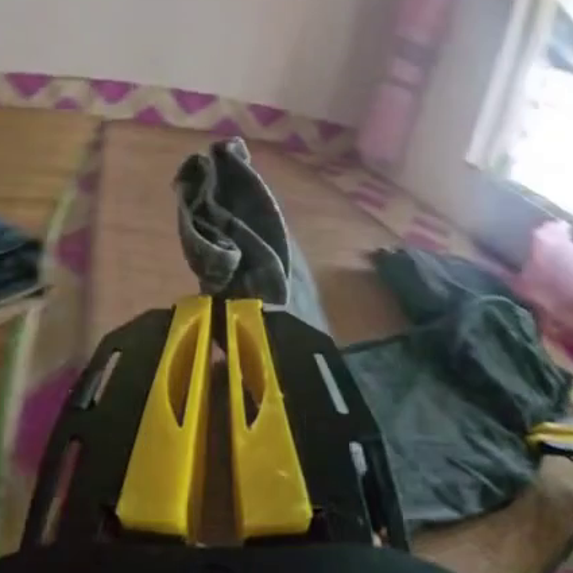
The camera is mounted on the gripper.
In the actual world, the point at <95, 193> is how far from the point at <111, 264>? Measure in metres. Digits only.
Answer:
0.38
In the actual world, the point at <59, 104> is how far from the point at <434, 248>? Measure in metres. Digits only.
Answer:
1.87
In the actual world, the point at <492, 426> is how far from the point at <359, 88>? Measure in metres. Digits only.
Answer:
2.18
